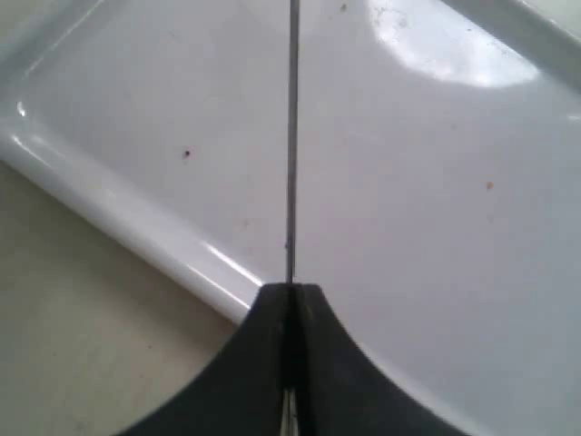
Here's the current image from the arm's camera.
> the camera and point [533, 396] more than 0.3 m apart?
No
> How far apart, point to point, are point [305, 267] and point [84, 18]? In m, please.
0.131
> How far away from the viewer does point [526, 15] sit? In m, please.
0.214
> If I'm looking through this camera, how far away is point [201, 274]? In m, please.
0.155
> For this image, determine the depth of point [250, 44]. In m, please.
0.190
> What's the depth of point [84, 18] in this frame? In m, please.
0.179
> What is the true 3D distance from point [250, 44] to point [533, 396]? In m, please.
0.176
